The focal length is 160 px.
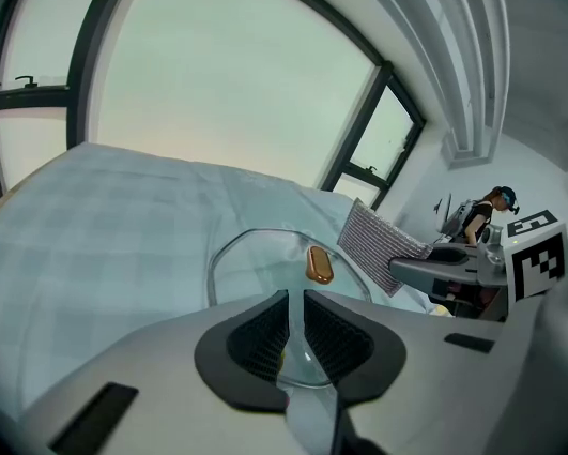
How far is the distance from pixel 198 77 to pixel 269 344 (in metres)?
1.02

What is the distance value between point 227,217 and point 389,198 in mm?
1852

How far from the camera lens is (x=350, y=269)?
0.37 metres

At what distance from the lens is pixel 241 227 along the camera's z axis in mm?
351

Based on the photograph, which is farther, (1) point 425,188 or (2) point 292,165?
(1) point 425,188

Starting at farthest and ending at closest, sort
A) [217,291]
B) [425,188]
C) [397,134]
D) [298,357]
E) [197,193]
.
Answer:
[425,188], [397,134], [197,193], [217,291], [298,357]

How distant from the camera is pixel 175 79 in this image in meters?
0.53

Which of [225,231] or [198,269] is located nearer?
[198,269]

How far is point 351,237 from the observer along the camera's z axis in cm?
23.0

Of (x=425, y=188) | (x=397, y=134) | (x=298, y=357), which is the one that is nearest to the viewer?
(x=298, y=357)

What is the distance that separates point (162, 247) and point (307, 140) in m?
1.06

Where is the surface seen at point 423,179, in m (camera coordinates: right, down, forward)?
(1.446, -0.477, 1.290)

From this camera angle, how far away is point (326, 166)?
119.1 cm

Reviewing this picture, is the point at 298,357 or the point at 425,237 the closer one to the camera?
the point at 298,357

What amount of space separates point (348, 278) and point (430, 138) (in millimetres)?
1878

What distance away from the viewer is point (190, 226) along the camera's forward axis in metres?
0.29

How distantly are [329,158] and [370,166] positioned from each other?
51.1 cm

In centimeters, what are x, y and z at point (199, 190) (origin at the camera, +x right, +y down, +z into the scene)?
(-23.1, -9.8, 40.7)

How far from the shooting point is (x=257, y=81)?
26.36 inches

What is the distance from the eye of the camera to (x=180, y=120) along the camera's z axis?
667mm

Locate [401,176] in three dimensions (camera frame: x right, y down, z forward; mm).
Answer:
(1294, -548, 1456)

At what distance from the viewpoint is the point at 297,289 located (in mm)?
272

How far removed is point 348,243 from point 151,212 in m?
0.37
